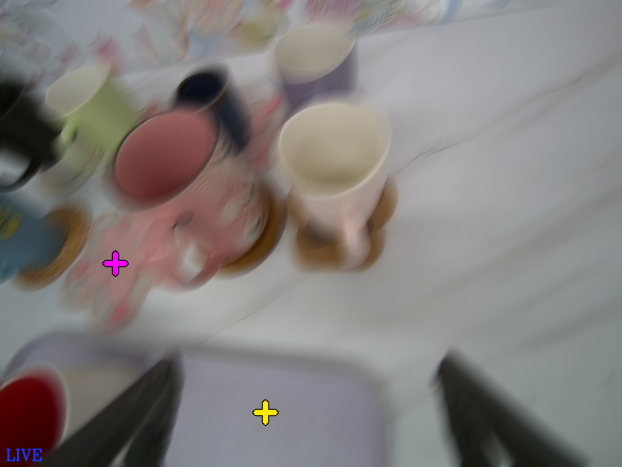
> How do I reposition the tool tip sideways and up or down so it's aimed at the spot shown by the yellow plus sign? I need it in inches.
Left by 1.2 inches; down by 5.7 inches
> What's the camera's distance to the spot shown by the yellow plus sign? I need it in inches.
Around 8.5 inches
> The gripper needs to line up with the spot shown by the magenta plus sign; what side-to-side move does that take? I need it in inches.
Left by 8.8 inches
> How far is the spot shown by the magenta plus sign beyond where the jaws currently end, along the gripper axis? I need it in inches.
Around 7.9 inches
